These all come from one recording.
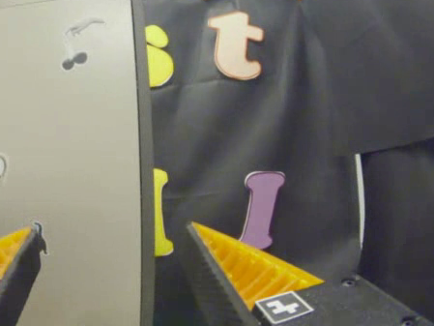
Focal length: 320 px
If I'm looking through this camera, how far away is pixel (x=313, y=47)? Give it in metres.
0.979 metres

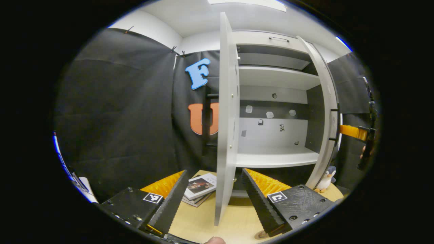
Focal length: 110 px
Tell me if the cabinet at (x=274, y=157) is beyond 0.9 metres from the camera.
no

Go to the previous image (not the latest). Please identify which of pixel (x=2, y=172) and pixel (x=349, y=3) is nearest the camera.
pixel (x=2, y=172)

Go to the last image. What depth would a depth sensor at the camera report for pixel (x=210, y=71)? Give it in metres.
0.920 metres

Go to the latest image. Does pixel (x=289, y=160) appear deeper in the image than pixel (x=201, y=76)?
no

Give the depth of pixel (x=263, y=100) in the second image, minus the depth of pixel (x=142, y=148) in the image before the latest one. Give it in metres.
0.231 metres

